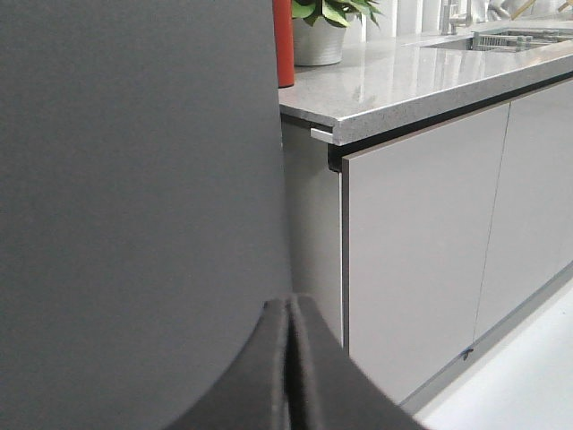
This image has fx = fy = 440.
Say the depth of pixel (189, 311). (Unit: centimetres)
57.3
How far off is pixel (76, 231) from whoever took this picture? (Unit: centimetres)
45.0
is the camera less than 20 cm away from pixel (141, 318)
nope
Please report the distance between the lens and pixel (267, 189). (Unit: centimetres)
59.6
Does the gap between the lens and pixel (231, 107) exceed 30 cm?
yep
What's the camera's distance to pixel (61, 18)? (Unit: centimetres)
37.9
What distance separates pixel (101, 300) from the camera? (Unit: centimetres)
49.0
